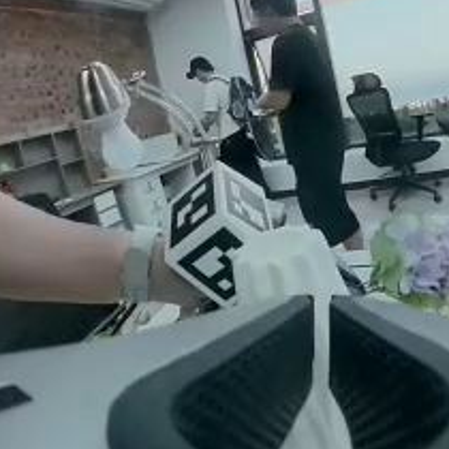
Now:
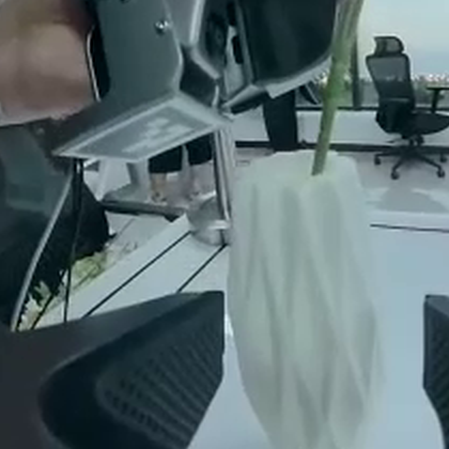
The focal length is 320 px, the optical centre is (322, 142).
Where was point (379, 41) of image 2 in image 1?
[357, 80]
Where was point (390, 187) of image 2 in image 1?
[387, 219]
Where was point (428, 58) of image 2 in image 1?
[407, 88]
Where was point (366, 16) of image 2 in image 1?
[340, 58]
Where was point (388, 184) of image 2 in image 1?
[385, 217]
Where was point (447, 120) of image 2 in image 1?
[435, 145]
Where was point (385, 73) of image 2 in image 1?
[368, 109]
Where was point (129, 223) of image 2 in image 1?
hidden
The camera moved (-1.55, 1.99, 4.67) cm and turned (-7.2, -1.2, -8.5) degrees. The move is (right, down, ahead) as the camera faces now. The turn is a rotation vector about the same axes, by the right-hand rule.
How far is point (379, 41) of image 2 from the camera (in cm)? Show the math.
Match in image 1: (357, 80)
Lens distortion: small
Corrected for the turn = (357, 80) rotated by (7.2, 1.2, 8.5) degrees = (377, 44)
Shift in y = 44 - 41 = 3 px, too small to triangulate
Estimated depth: about 270.5 cm
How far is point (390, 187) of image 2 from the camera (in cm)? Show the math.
Match in image 1: (387, 219)
Lens distortion: small
Corrected for the turn = (387, 219) rotated by (7.2, 1.2, 8.5) degrees = (383, 187)
Shift in x = 383 - 390 = -7 px, too small to triangulate
Estimated depth: about 240.7 cm
